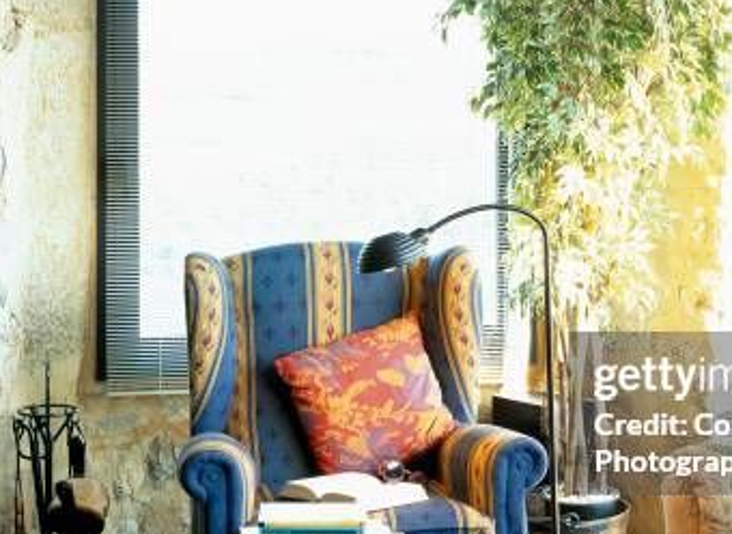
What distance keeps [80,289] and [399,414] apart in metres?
1.37

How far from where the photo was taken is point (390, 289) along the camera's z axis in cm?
425

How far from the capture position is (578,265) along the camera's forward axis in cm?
413

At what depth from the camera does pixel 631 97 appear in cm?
406

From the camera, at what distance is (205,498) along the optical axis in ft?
11.5

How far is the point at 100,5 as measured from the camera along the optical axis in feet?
15.8

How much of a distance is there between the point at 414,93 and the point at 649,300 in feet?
3.75

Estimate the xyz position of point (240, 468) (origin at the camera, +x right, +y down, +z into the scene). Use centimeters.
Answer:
(-29, 46, 354)

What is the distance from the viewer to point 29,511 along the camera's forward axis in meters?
4.60

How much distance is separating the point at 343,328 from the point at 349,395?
11.2 inches

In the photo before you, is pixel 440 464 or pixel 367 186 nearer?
pixel 440 464

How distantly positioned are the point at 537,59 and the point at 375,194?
1.06 meters

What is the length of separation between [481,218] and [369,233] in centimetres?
38

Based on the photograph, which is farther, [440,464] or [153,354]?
[153,354]

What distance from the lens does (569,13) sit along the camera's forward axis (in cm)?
402

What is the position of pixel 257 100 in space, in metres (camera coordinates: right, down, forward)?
(-0.35, -0.53, 4.89)

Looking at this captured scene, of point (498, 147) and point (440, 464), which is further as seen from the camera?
point (498, 147)

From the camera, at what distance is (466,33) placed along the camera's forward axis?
4.95 metres

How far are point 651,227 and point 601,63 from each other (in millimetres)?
657

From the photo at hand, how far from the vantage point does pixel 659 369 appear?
15.1 ft

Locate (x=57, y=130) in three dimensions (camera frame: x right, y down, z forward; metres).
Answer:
(-0.95, -0.42, 4.76)
